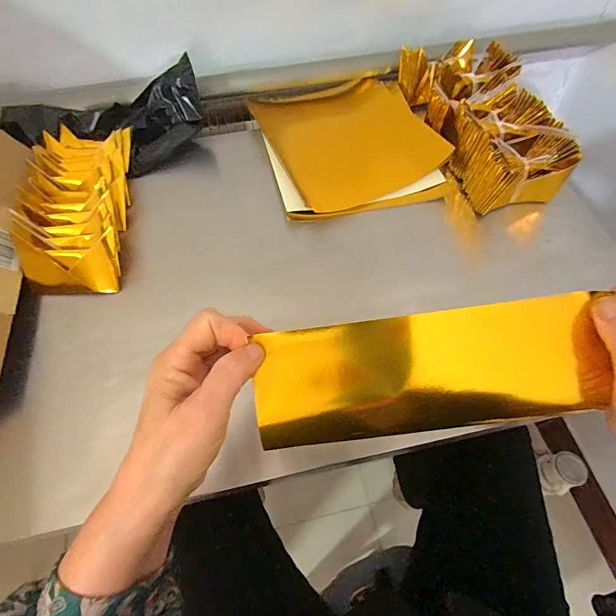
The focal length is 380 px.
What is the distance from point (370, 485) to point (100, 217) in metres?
0.912

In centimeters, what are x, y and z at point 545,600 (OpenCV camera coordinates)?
(28.1, 34.6, 45.4)

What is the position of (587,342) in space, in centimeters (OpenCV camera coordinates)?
(19.8, 2.4, 27.2)

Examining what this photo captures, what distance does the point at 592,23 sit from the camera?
0.664 meters

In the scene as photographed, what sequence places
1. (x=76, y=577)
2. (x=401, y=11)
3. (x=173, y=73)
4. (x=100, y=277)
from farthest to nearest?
(x=401, y=11), (x=173, y=73), (x=100, y=277), (x=76, y=577)

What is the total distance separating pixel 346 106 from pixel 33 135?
0.445 m

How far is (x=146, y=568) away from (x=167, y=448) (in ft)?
0.293

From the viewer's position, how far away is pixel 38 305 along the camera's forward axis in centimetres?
44.0

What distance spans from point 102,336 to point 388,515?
0.877 metres

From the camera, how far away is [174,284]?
45.4cm

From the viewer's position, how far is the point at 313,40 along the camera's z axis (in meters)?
0.605

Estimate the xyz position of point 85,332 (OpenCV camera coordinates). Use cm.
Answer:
(-24.5, 2.7, 42.3)

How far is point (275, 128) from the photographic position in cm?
53.0

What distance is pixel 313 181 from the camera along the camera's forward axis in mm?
480

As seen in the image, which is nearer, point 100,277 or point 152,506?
point 152,506

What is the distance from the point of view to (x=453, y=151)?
19.77 inches

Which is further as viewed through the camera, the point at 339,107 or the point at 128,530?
the point at 339,107

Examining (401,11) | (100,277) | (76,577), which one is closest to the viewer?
(76,577)

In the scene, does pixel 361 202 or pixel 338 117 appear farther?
pixel 338 117

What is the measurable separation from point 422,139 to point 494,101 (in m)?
0.105

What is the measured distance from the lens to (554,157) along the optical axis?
44.5 centimetres

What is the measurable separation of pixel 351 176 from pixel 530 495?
469 millimetres

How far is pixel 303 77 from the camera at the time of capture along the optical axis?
621 millimetres
